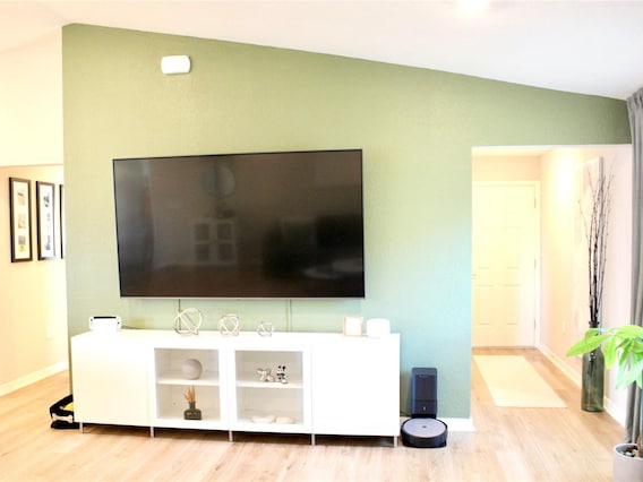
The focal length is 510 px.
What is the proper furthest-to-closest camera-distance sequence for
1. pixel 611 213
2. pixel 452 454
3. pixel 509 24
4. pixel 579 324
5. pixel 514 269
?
pixel 514 269 > pixel 579 324 > pixel 611 213 > pixel 452 454 > pixel 509 24

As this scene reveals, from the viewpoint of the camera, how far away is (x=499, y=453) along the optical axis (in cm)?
314

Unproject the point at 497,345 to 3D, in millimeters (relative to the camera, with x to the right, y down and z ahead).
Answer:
(2067, 1229, 5986)

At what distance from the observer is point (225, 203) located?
11.6 ft

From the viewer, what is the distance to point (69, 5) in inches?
135

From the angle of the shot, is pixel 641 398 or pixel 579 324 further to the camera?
pixel 579 324

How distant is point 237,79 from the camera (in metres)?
3.67

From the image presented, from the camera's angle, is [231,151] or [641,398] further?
[231,151]

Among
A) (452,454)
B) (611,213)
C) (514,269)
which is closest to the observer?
(452,454)

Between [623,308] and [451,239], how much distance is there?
1.28 meters

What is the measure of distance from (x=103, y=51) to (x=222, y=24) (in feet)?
3.58

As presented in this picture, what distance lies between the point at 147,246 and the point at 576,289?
363 centimetres

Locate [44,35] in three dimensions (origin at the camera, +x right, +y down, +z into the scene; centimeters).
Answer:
(-213, -158, 395)

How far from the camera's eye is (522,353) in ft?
18.5

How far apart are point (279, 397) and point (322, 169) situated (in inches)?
64.2

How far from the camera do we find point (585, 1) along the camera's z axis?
219 cm

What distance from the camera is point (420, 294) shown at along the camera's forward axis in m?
3.54

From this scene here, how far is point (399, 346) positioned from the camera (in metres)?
3.33

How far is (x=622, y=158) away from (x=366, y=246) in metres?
1.87

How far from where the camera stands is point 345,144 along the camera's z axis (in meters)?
3.56

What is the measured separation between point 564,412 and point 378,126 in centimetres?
254

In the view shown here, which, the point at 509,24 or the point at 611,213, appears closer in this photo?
the point at 509,24

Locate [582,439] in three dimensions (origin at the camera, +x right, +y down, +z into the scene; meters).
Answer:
(1.70, 1.30, 3.32)
